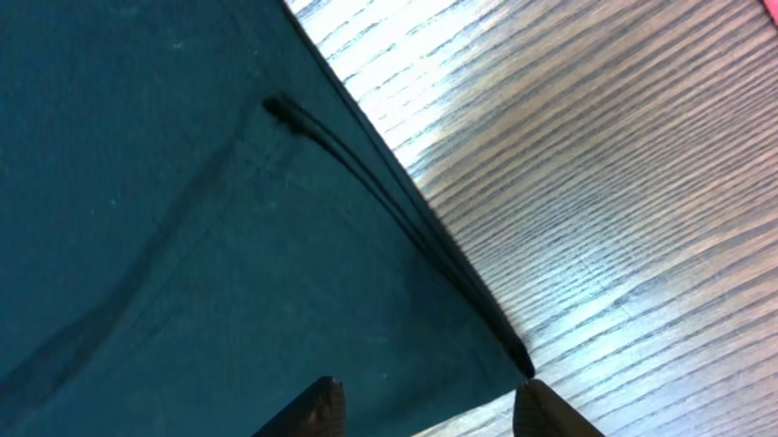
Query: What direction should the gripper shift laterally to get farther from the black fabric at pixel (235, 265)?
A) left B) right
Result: B
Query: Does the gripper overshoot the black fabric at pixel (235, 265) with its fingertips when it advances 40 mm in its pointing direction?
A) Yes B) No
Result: B
